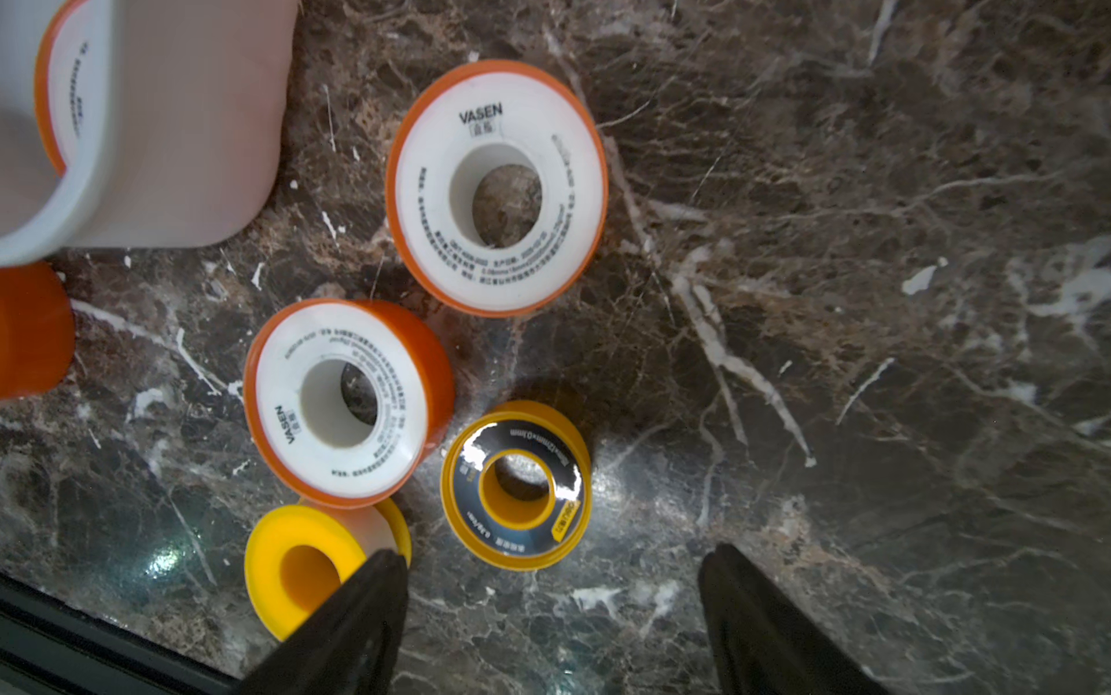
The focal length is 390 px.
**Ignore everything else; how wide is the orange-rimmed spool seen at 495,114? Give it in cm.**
approx. 7.2 cm

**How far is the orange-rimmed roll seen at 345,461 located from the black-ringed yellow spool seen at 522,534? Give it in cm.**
approx. 7.0 cm

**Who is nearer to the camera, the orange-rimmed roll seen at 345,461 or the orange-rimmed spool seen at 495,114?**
the orange-rimmed spool

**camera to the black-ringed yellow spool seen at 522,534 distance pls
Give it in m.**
approx. 0.145 m

